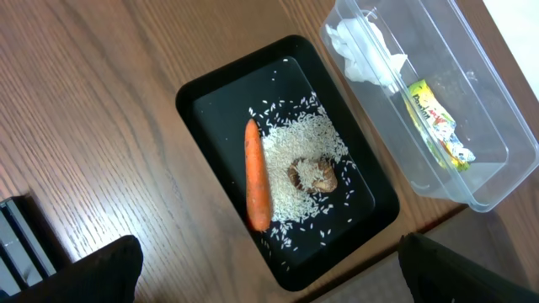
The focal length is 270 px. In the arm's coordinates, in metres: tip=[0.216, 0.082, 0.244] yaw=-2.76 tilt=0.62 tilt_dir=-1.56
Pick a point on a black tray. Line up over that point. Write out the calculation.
Black tray: pixel (202, 101)
Going straight down, the gripper lands at: (219, 202)
Error right in the picture ≈ -0.025 m
Error up in the picture ≈ 0.126 m
Picture right, in the arm's axes = (cos(yaw), sin(yaw)) = (cos(-2.76), sin(-2.76)) = (-0.928, -0.372)
Picture up, in the arm's axes = (-sin(yaw), cos(yaw)) = (0.372, -0.928)
Move = error right · picture right + error up · picture up = -0.025 · (-0.928, -0.372) + 0.126 · (0.372, -0.928) = (0.070, -0.108) m
Target = tip + move = (0.216, 0.082) + (0.070, -0.108) = (0.286, -0.026) m
Distance to move = √(0.070² + (-0.108)²) = 0.129 m
Lined up before moving (within 0.02 m)? 0.129 ≥ 0.02, so no
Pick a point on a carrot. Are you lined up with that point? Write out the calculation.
Carrot: pixel (257, 172)
Going straight down, the gripper lands at: (219, 202)
Error right in the picture ≈ 0.042 m
Error up in the picture ≈ 0.036 m
Picture right, in the arm's axes = (cos(yaw), sin(yaw)) = (cos(-2.76), sin(-2.76)) = (-0.928, -0.372)
Picture up, in the arm's axes = (-sin(yaw), cos(yaw)) = (0.372, -0.928)
Move = error right · picture right + error up · picture up = 0.042 · (-0.928, -0.372) + 0.036 · (0.372, -0.928) = (-0.026, -0.049) m
Target = tip + move = (0.216, 0.082) + (-0.026, -0.049) = (0.190, 0.033) m
Distance to move = √((-0.026)² + (-0.049)²) = 0.055 m
Lined up (within 0.02 m)? 0.055 ≥ 0.02, so no
